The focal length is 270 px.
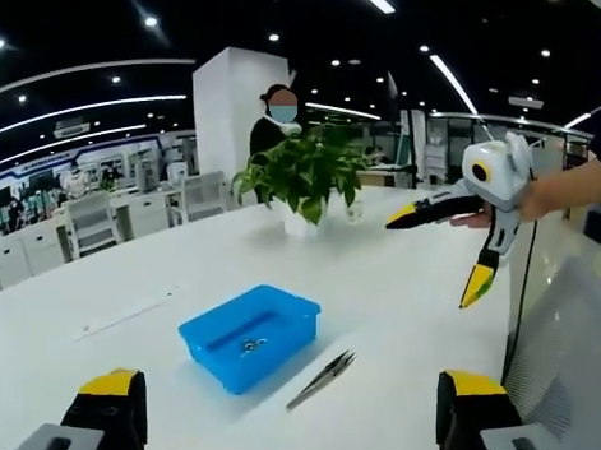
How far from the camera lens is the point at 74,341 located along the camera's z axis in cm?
32.5

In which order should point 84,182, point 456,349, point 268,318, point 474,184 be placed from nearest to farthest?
point 474,184
point 456,349
point 268,318
point 84,182

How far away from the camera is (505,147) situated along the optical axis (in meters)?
0.23

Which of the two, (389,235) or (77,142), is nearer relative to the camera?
(389,235)

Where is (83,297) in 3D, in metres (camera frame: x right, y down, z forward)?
(-0.531, 0.162, 0.483)

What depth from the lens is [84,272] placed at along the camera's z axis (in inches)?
25.36

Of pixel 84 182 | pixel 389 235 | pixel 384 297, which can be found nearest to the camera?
pixel 384 297

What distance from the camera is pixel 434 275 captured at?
1.713 feet

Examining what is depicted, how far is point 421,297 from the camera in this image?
0.45 meters

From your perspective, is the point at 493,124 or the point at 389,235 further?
the point at 493,124

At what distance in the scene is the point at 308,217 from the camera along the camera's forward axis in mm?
740

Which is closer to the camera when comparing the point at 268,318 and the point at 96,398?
the point at 96,398

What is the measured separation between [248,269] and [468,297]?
48.2 cm

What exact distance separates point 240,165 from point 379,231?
2.71 metres

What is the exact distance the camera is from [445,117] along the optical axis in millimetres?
4856

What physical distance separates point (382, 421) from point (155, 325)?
387mm

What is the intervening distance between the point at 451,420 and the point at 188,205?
109.69 inches

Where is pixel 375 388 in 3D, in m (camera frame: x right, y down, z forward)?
(0.090, 0.187, 0.262)

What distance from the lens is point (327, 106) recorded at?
5092 millimetres

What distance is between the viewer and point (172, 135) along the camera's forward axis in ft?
17.84

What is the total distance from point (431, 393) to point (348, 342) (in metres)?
0.14

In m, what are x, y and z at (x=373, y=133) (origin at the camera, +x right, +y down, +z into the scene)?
(1.531, -1.961, 5.336)

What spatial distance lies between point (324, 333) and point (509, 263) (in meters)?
0.55
